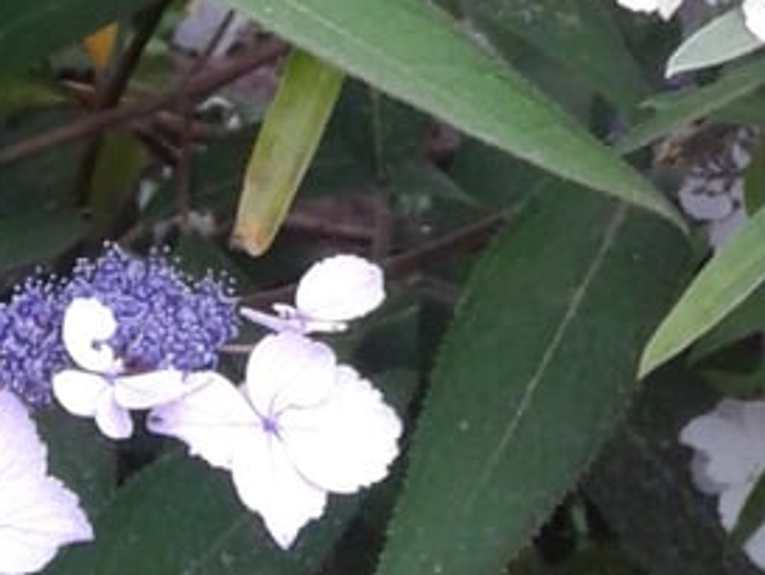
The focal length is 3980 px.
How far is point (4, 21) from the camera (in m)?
0.766
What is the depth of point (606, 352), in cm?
67.8
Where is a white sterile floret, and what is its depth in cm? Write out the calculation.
Pixel: (287, 430)
Edges: (152, 410), (396, 447)
Apparent size = √((396 - 152)² + (447 - 410)²) = 247 px
Physical size ≈ 3.6 cm
Distance = focal length · physical size / apparent size = 3980 · 3.6 / 247 = 58.0 cm
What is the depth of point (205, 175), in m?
0.792
